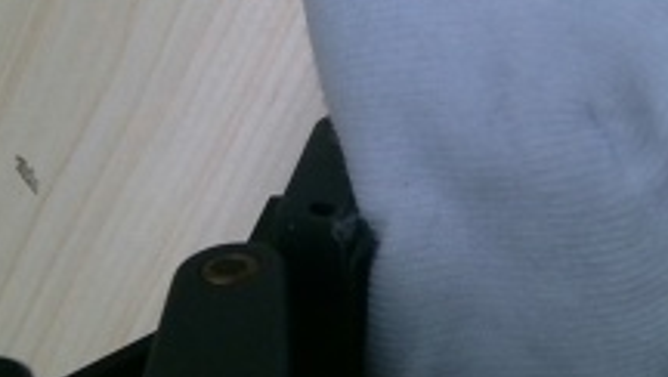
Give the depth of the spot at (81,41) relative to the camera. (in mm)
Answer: 255
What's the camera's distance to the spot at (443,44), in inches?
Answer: 2.9
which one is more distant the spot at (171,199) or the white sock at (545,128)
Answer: spot at (171,199)
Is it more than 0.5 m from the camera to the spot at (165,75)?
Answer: nope
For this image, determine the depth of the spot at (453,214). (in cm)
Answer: 7.5
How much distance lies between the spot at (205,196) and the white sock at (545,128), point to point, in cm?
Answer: 18.3
